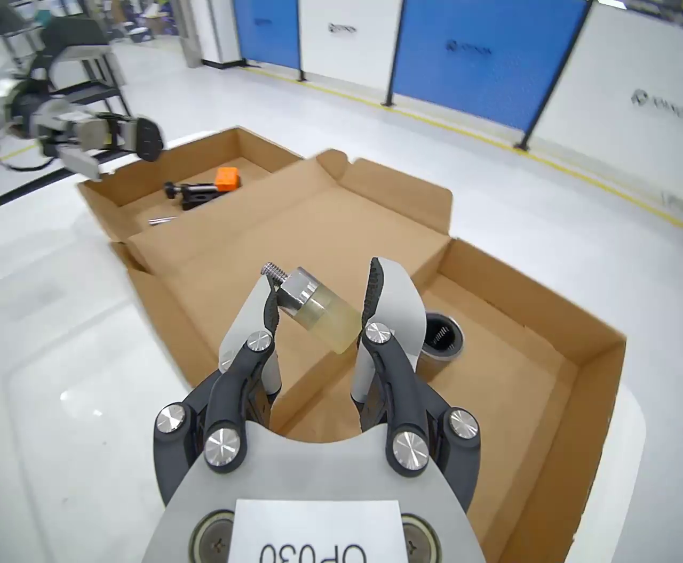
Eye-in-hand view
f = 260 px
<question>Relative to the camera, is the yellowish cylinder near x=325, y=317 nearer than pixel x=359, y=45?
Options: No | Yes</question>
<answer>Yes</answer>
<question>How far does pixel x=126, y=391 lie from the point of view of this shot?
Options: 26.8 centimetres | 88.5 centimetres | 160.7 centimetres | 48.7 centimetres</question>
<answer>26.8 centimetres</answer>
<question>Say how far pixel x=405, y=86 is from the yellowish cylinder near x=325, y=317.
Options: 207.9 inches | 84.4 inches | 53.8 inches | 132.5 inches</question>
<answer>132.5 inches</answer>
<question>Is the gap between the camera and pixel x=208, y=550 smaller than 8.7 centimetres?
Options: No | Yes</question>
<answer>Yes</answer>
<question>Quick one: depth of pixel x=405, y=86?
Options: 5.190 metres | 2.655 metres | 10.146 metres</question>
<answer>2.655 metres</answer>
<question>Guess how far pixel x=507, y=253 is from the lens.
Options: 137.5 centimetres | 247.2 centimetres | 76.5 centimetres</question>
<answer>137.5 centimetres</answer>
